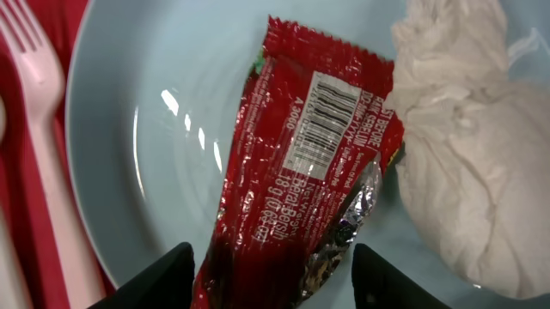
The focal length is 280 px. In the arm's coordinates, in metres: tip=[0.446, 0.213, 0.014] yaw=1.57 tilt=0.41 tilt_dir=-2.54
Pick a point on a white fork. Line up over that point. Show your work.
White fork: pixel (33, 54)
Where the gripper would land: (271, 255)
Error right in the picture ≈ -0.117 m
Error up in the picture ≈ 0.077 m
Picture right, in the arm's axes = (cos(yaw), sin(yaw)) = (cos(1.57), sin(1.57)) = (0.001, 1.000)
Picture up, in the arm's axes = (-sin(yaw), cos(yaw)) = (-1.000, 0.001)
Move = error right · picture right + error up · picture up = -0.117 · (0.001, 1.000) + 0.077 · (-1.000, 0.001) = (-0.077, -0.117) m
New position = tip + move = (0.446, 0.213) + (-0.077, -0.117) = (0.369, 0.096) m
Length of the move = √((-0.077)² + (-0.117)²) = 0.140 m
Lined up before the move (within 0.02 m)? 0.140 ≥ 0.02, so no
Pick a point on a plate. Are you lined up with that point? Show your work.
Plate: pixel (165, 51)
Where the gripper would land: (271, 255)
Error right in the picture ≈ -0.047 m
Error up in the picture ≈ 0.074 m
Picture right, in the arm's axes = (cos(yaw), sin(yaw)) = (cos(1.57), sin(1.57)) = (0.001, 1.000)
Picture up, in the arm's axes = (-sin(yaw), cos(yaw)) = (-1.000, 0.001)
Move = error right · picture right + error up · picture up = -0.047 · (0.001, 1.000) + 0.074 · (-1.000, 0.001) = (-0.074, -0.047) m
New position = tip + move = (0.446, 0.213) + (-0.074, -0.047) = (0.372, 0.166) m
Length of the move = √((-0.074)² + (-0.047)²) = 0.088 m
Lined up (within 0.02 m)? 0.088 ≥ 0.02, so no
